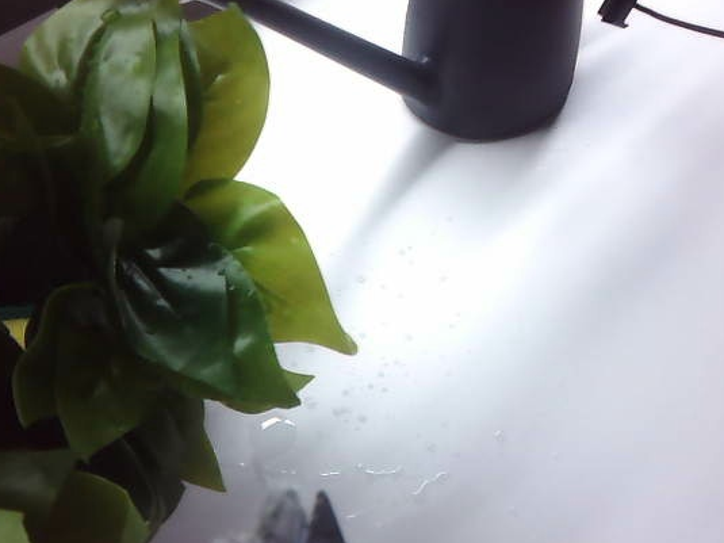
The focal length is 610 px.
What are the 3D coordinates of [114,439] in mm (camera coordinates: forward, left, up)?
(170, 68, -46)

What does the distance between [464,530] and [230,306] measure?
22.5cm

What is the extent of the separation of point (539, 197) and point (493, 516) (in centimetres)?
23.0

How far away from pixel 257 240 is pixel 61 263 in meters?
0.057

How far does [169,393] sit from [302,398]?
197 millimetres

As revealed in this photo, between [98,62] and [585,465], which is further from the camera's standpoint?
[585,465]

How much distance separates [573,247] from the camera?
0.431 meters

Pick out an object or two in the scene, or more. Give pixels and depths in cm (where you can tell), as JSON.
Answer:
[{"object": "thin black cable", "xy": [690, 26]}, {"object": "tabletop", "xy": [570, 350], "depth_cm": 39.0}]

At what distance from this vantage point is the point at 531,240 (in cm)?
43.6

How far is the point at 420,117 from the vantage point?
506 millimetres

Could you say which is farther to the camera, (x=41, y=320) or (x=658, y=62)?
(x=658, y=62)

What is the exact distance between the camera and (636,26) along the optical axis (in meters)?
0.546

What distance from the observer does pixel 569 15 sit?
430 mm

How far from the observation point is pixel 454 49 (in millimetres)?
429

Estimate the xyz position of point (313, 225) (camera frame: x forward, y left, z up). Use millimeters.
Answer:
(460, 37, 35)

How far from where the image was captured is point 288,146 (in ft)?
1.652

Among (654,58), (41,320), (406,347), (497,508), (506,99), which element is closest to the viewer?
(41,320)

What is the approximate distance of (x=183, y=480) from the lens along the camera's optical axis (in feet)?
0.648
